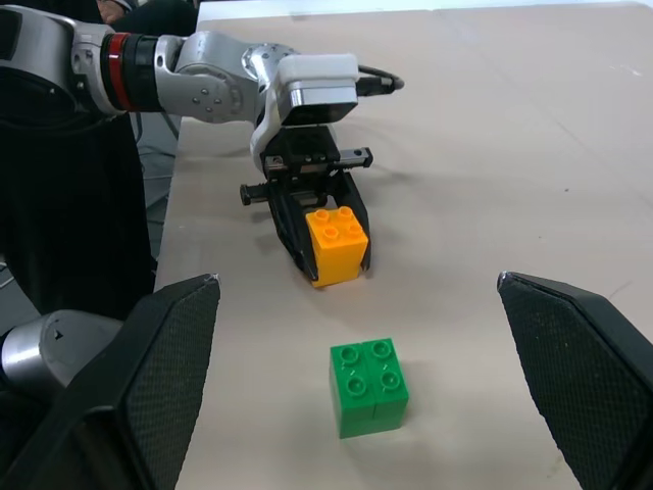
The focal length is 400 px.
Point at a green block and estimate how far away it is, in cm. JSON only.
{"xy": [369, 386], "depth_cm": 18.1}
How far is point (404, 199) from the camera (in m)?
0.322
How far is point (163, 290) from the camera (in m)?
0.082
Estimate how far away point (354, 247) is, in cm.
24.1
